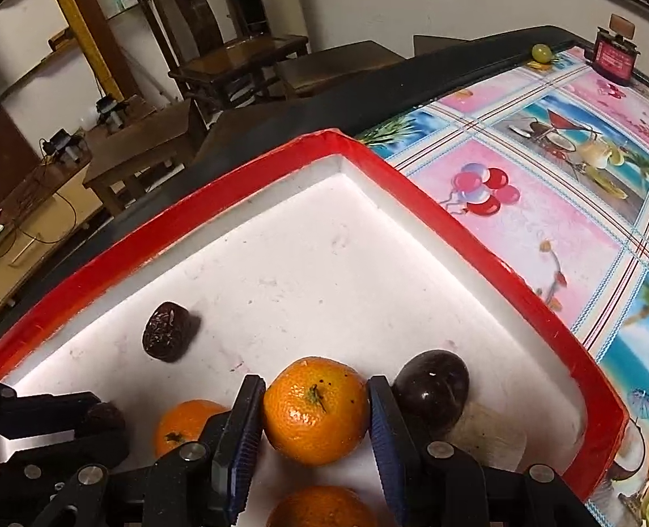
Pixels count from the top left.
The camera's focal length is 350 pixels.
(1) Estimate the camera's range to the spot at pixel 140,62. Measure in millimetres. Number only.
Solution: 1418
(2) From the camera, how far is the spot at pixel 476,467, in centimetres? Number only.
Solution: 6.7
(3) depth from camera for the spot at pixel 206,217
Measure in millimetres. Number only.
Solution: 180
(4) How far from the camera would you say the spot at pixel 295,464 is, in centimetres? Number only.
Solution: 11.4
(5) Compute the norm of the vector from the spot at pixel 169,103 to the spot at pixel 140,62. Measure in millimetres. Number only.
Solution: 320
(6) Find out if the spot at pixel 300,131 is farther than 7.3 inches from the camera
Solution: Yes
